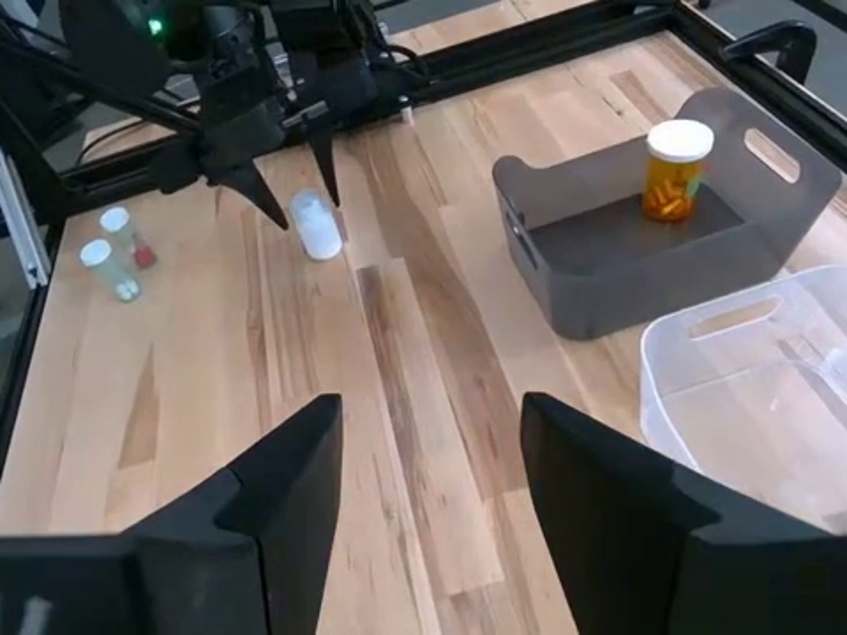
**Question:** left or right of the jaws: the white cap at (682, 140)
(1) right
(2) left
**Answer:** (1)

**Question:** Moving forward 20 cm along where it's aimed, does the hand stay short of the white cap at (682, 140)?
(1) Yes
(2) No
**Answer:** (1)

